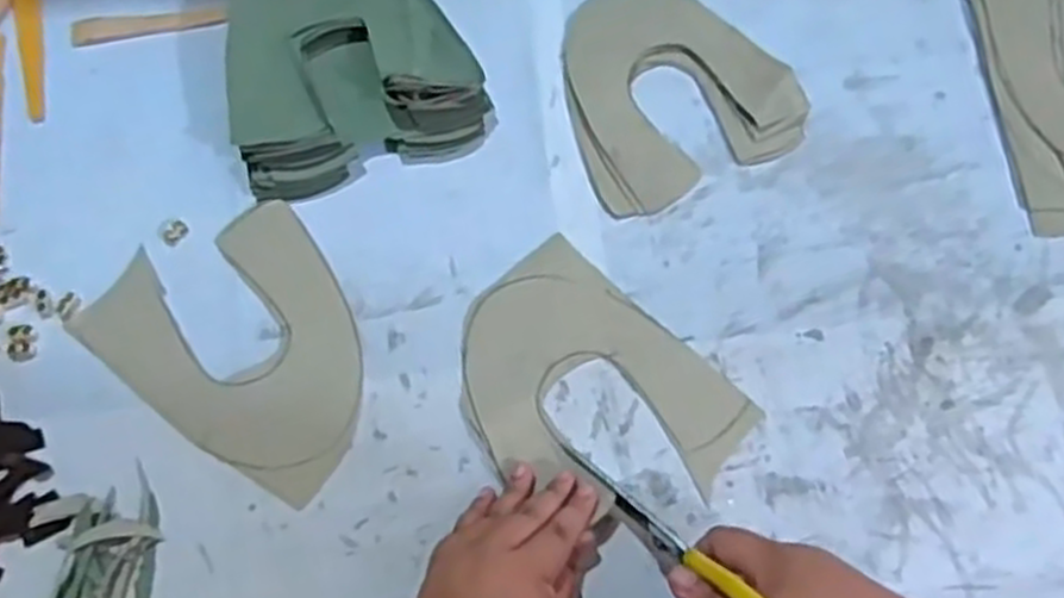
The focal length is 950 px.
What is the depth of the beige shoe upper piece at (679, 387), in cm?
61.7
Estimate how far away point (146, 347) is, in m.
0.617
